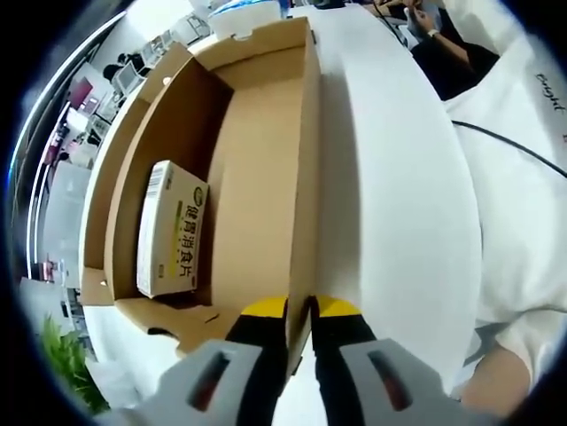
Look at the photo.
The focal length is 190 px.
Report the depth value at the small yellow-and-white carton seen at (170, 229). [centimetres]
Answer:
Roughly 13.5 centimetres.
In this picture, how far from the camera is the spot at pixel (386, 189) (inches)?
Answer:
The spot at pixel (386, 189) sits about 5.9 inches away.
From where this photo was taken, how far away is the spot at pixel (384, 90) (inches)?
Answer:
Close to 6.8 inches.
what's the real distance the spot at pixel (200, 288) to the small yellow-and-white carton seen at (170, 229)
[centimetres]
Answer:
Estimated: 7.2 centimetres.
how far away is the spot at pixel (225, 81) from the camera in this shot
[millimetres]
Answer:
Approximately 202 millimetres.
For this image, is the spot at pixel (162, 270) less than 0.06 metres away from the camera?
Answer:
no
